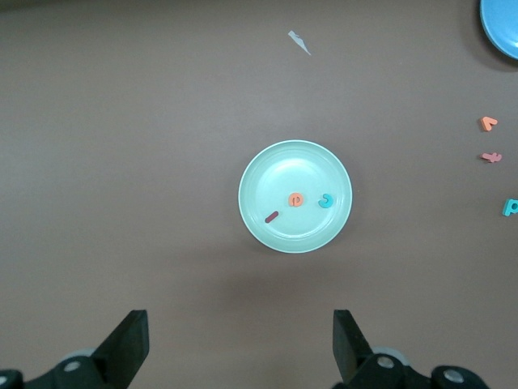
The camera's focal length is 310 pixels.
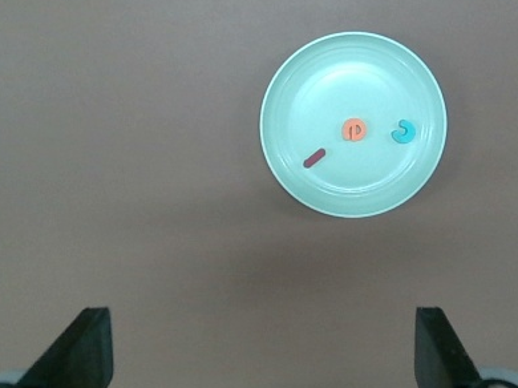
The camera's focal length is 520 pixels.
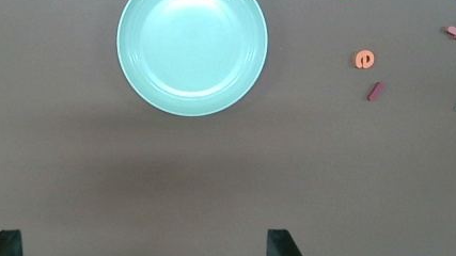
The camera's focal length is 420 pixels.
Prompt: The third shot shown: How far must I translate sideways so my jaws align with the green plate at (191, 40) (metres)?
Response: 0.036 right

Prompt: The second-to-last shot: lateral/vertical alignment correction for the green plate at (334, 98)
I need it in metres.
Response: 0.049 right, then 0.054 up

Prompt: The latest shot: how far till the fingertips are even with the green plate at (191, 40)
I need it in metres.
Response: 0.402

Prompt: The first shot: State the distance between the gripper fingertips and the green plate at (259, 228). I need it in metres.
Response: 0.395

